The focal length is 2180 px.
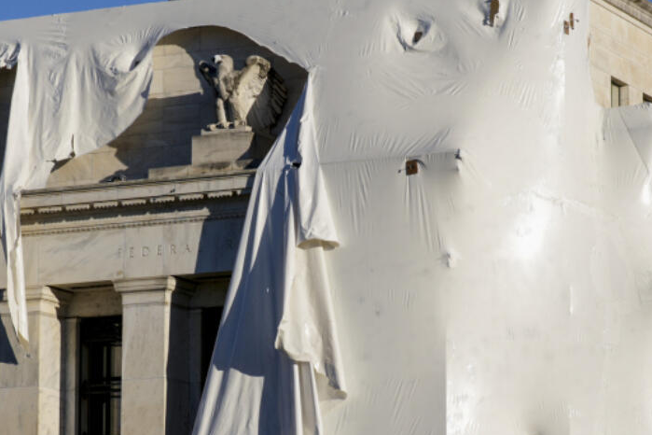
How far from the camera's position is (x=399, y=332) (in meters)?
43.4

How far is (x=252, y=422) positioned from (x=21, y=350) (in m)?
6.21

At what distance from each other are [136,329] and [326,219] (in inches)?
204

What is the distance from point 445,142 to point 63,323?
393 inches

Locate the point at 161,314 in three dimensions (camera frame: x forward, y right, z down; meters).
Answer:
(45.93, -3.46, 2.04)

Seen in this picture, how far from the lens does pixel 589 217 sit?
148 ft

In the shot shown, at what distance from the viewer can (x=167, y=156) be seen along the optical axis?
4771 centimetres

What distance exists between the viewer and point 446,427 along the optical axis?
42.5m

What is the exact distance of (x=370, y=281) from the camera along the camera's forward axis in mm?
43800

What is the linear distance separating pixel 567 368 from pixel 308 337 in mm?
5245

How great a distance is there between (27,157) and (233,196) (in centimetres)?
534

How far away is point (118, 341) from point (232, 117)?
582 centimetres

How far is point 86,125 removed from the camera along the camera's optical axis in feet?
157

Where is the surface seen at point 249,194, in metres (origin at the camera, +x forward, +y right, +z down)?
(45.17, -1.59, -0.47)

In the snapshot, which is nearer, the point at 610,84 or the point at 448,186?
the point at 448,186

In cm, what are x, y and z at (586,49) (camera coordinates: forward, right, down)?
(4589, 548, -353)

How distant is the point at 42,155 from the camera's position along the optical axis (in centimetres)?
4794

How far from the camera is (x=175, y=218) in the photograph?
4607cm

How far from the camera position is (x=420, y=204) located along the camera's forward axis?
43.7 meters
